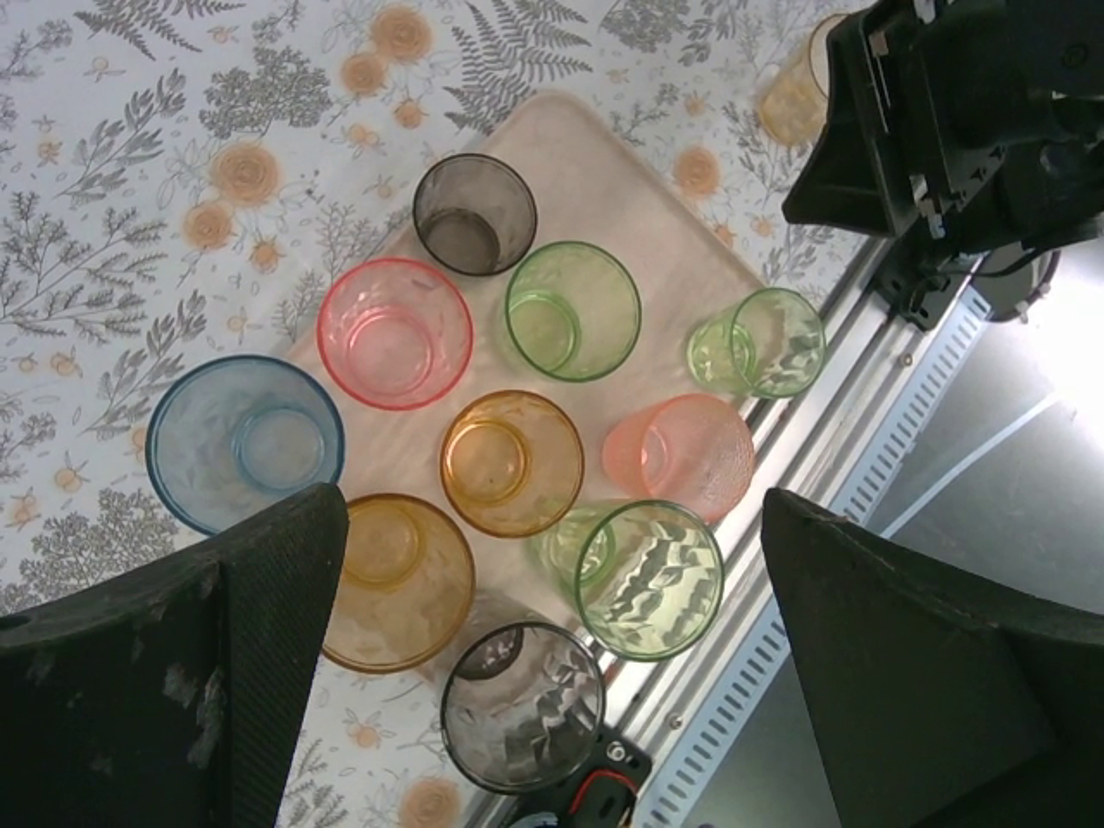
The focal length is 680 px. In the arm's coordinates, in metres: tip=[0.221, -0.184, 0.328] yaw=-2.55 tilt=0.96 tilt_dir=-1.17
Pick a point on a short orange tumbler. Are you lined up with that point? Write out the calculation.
Short orange tumbler: at (683, 449)
Going straight down, the gripper lands at: (447, 476)
Gap right in the image ≈ 0.139 m
Gap up in the image ≈ 0.015 m
Image right, in the arm's axes = (cos(yaw), sin(yaw)) = (cos(-2.55), sin(-2.55)) = (-0.830, -0.558)
Image up, in the arm's axes = (-sin(yaw), cos(yaw)) = (0.558, -0.830)
Move = gap right * image right + gap up * image up = 0.139 * (-0.830, -0.558) + 0.015 * (0.558, -0.830) = (-0.107, -0.090) m
Target = tip + move = (0.221, -0.184) + (-0.107, -0.090) = (0.114, -0.274) m
Length of the move = sqrt((-0.107)^2 + (-0.090)^2) = 0.140 m
Lined up (within 0.02 m)? 0.140 >= 0.02, so no
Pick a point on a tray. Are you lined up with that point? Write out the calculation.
Tray: at (595, 190)
Going straight down, the gripper lands at: (447, 476)
Gap right in the image ≈ 0.115 m
Gap up in the image ≈ 0.207 m
Image right, in the arm's axes = (cos(yaw), sin(yaw)) = (cos(-2.55), sin(-2.55)) = (-0.830, -0.558)
Image up, in the arm's axes = (-sin(yaw), cos(yaw)) = (0.558, -0.830)
Move = gap right * image right + gap up * image up = 0.115 * (-0.830, -0.558) + 0.207 * (0.558, -0.830) = (0.020, -0.236) m
Target = tip + move = (0.221, -0.184) + (0.020, -0.236) = (0.241, -0.420) m
Length of the move = sqrt(0.020^2 + (-0.236)^2) = 0.237 m
Lined up (within 0.02 m)? 0.237 >= 0.02, so no
